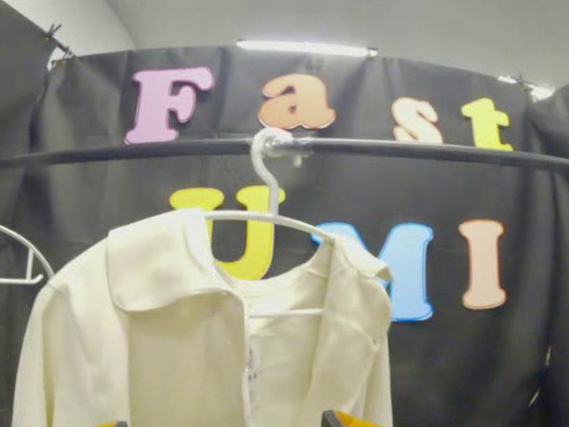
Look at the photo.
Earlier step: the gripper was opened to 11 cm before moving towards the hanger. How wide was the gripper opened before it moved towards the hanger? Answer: 11 cm
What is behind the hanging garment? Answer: A black sheet or curtain with letters on it
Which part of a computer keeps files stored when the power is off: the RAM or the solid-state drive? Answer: The solid-state drive
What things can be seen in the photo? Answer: A garment, hangers, a rail, cut-out letters, dark sheeting and a light
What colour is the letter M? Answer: The letter M is blue.
Along the viewing direction, how far away is the black rail at 409,152? Measure in inches. Answer in a sentence. Answer: The black rail at 409,152 lies at roughly 15.5 inches from the camera.
